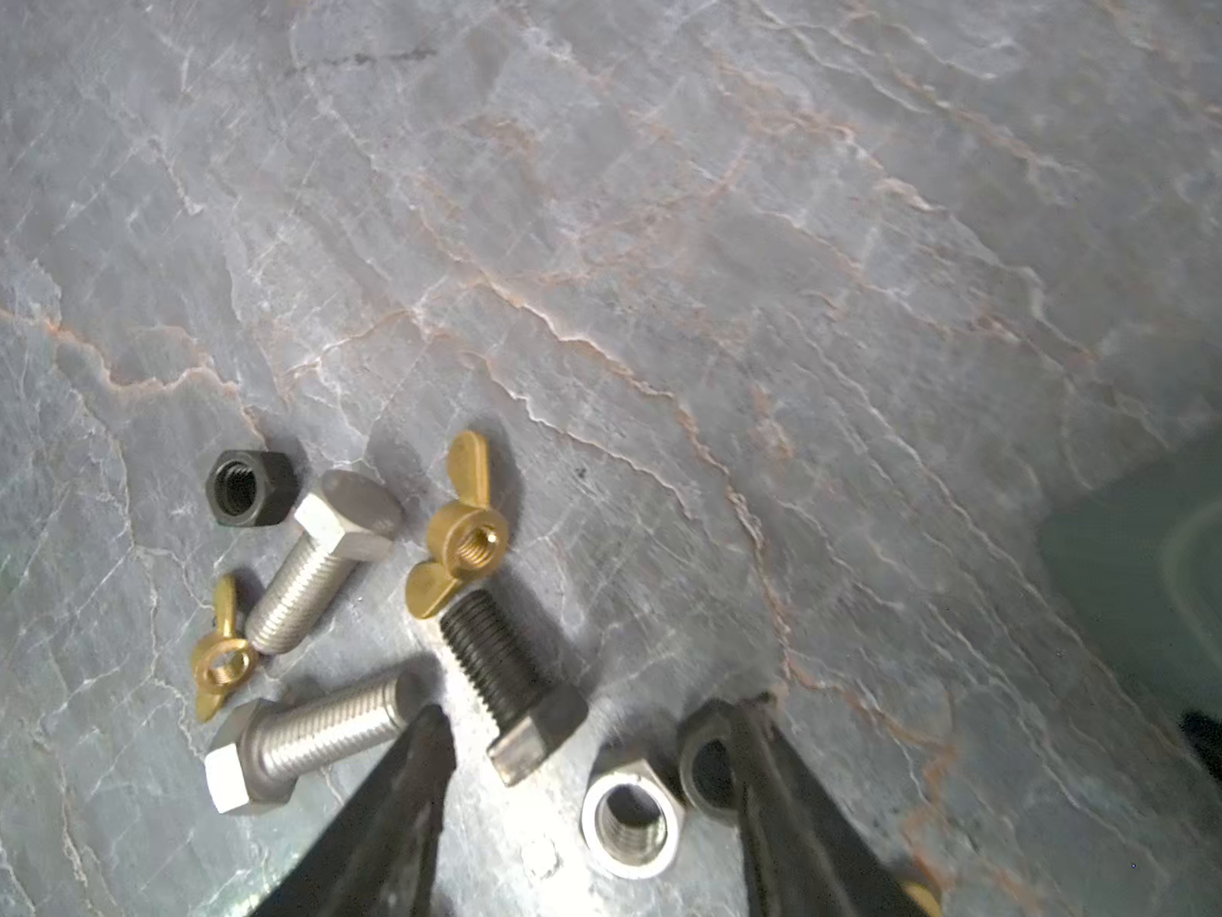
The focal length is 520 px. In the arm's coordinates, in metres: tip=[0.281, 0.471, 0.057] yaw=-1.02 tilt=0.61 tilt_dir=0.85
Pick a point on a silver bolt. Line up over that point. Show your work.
Silver bolt: at (348, 513)
Spot straight below the gripper: (611, 665)
Offset right in the picture ≈ -0.063 m
Offset up in the picture ≈ 0.037 m
Picture right, in the arm's axes = (cos(yaw), sin(yaw)) = (cos(-1.02), sin(-1.02)) = (0.523, -0.852)
Picture up, in the arm's axes = (-sin(yaw), cos(yaw)) = (0.852, 0.523)
Move = offset right * picture right + offset up * picture up = -0.063 * (0.523, -0.852) + 0.037 * (0.852, 0.523) = (-0.001, 0.073) m
Goal = tip + move = (0.281, 0.471) + (-0.001, 0.073) = (0.280, 0.544) m
Length of the move = sqrt((-0.001)^2 + 0.073^2) = 0.073 m
Lined up to begin with (within 0.02 m)? 0.073 >= 0.02, so no
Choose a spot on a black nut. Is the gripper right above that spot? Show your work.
Black nut: at (252, 485)
Spot straight below the gripper: (611, 665)
Offset right in the picture ≈ -0.110 m
Offset up in the picture ≈ 0.046 m
Picture right, in the arm's axes = (cos(yaw), sin(yaw)) = (cos(-1.02), sin(-1.02)) = (0.523, -0.852)
Picture up, in the arm's axes = (-sin(yaw), cos(yaw)) = (0.852, 0.523)
Move = offset right * picture right + offset up * picture up = -0.110 * (0.523, -0.852) + 0.046 * (0.852, 0.523) = (-0.018, 0.118) m
Goal = tip + move = (0.281, 0.471) + (-0.018, 0.118) = (0.263, 0.589) m
Length of the move = sqrt((-0.018)^2 + 0.118^2) = 0.119 m
Lined up (within 0.02 m)? 0.119 >= 0.02, so no
